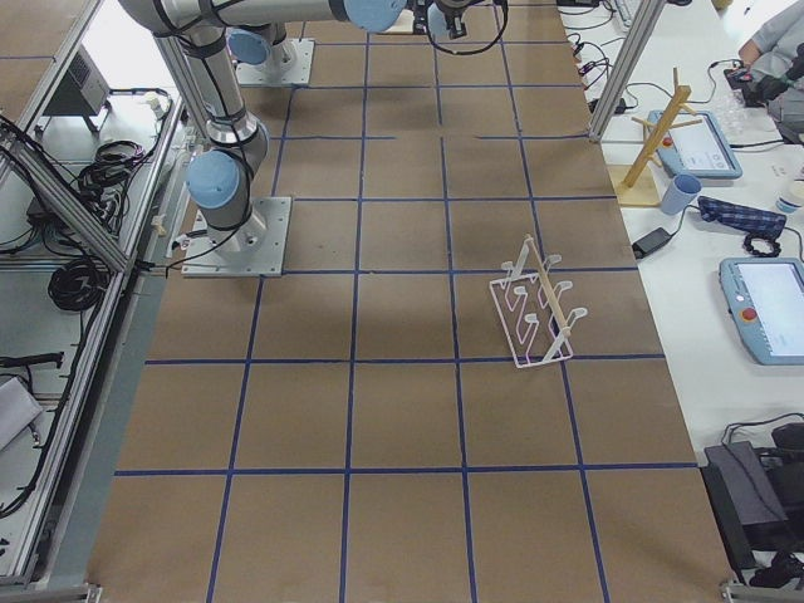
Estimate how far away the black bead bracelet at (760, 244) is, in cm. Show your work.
Edge pixels: (743, 244), (778, 244)
Real size ~ 9.6 cm
Size in pixels = 778 - 743 = 35 px
Focal length ~ 460 px
Distance = focal length * real size / size in pixels = 460 * 9.6 / 35 = 126.2 cm
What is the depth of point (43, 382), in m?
1.720
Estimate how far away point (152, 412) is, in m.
1.005
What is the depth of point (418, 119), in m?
1.459
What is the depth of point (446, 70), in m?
1.577
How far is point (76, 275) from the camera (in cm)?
194.5
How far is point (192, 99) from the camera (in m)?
1.262
